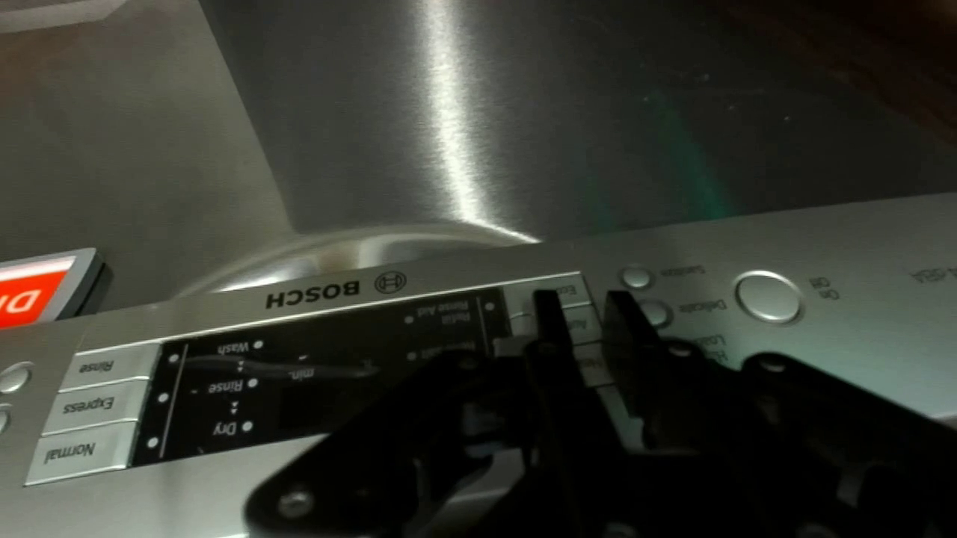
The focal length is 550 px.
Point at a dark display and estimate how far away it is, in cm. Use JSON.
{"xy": [257, 385], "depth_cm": 17.6}
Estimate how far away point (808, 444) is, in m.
0.111
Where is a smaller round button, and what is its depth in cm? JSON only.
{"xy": [636, 277], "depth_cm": 19.6}
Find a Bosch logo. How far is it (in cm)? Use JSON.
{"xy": [390, 282], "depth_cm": 20.0}
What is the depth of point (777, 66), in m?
0.350
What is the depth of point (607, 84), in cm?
35.3
